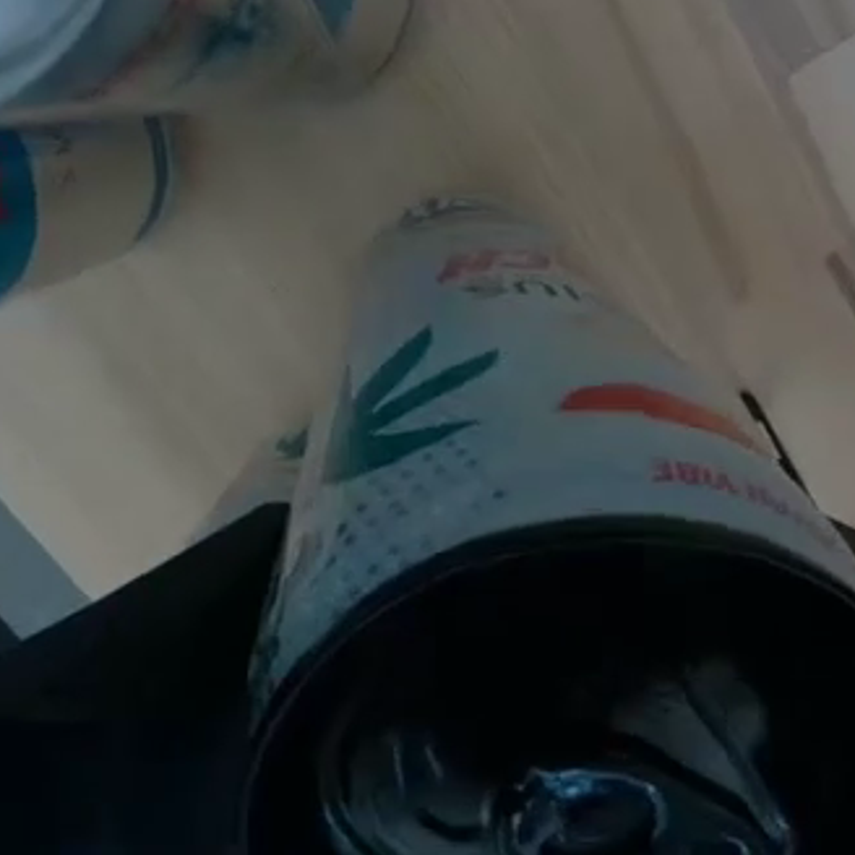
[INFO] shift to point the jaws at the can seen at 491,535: Left by 0.4 inches, up by 1.0 inches.
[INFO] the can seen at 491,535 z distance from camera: 2.5 inches.
